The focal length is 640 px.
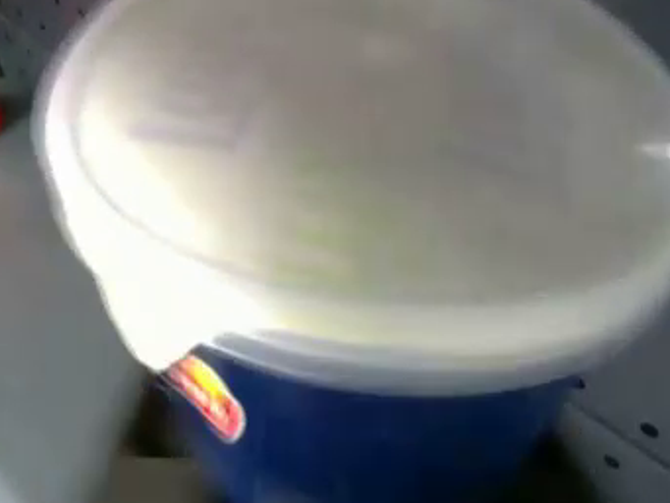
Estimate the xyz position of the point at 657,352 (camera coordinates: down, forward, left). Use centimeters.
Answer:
(3.1, 20.5, -9.6)

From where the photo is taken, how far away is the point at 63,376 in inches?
10.82

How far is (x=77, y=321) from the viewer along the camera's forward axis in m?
0.296

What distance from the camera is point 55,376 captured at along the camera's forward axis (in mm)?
274

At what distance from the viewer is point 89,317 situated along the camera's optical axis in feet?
0.981

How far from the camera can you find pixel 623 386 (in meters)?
0.218

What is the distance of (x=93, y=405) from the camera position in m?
0.267

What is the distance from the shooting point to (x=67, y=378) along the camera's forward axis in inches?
10.80

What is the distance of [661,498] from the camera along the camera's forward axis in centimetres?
22.8

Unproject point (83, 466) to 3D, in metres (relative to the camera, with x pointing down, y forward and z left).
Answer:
(0.087, 0.247, 0.101)

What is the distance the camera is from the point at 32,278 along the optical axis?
0.312 m
